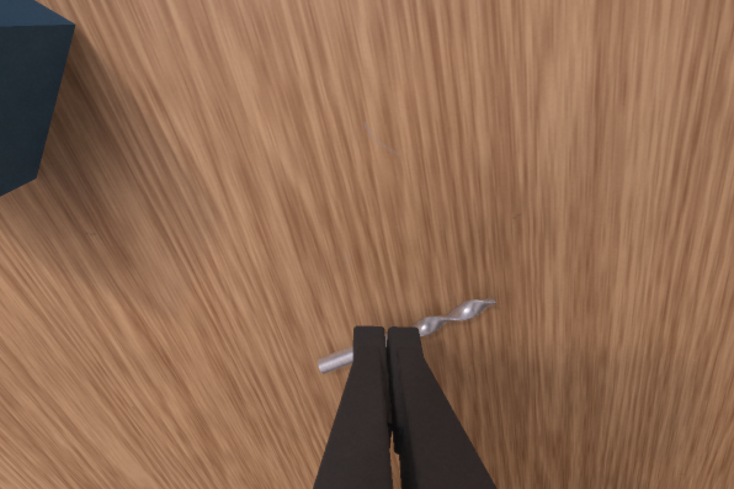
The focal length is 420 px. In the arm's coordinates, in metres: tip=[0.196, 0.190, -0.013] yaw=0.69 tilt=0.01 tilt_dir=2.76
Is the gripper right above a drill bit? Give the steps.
Drill bit: at (424, 327)
Going straight down, the gripper lands at: (382, 299)
Error right in the picture ≈ 0.013 m
Error up in the picture ≈ -0.007 m
Picture right, in the arm's axes = (cos(yaw), sin(yaw)) = (cos(0.69), sin(0.69)) = (0.771, 0.637)
Picture up, in the arm's axes = (-sin(yaw), cos(yaw)) = (-0.637, 0.771)
Move = error right * picture right + error up * picture up = 0.013 * (0.771, 0.637) + (-0.007) * (-0.637, 0.771) = (0.014, 0.003) m
Goal = tip + move = (0.196, 0.190) + (0.014, 0.003) = (0.210, 0.193) m
Distance to move = sqrt(0.014^2 + 0.003^2) = 0.014 m
Lined up (within 0.02 m)? 0.014 < 0.02, so yes
